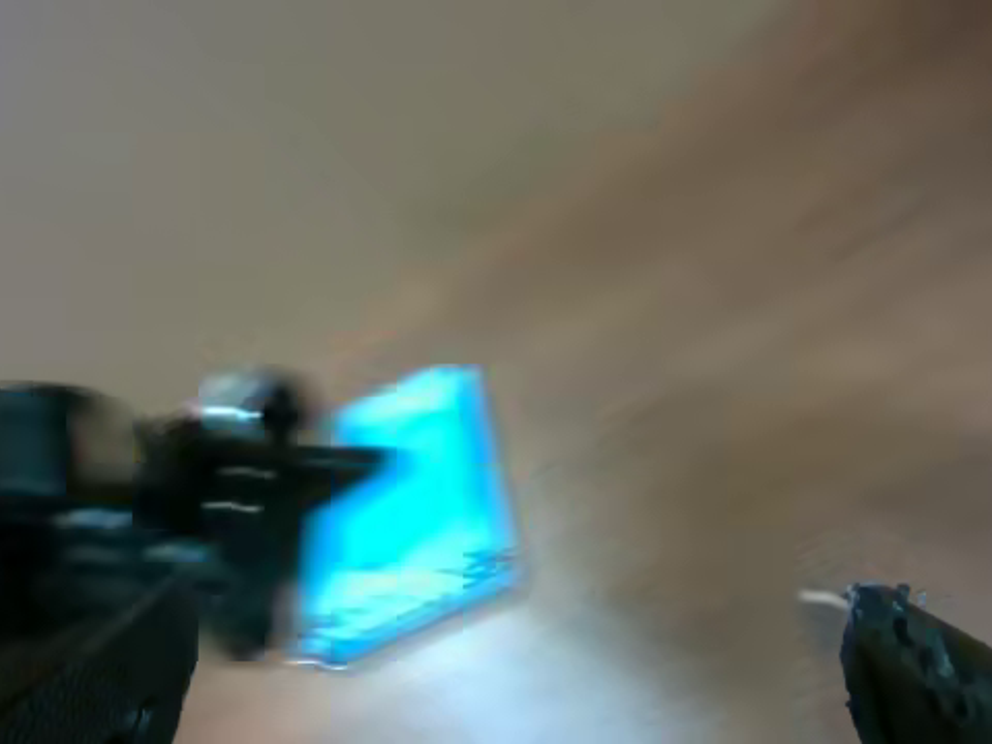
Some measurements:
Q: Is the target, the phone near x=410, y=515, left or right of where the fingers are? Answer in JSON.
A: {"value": "left"}
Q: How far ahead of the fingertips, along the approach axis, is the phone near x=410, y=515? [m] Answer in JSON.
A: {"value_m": 0.141}
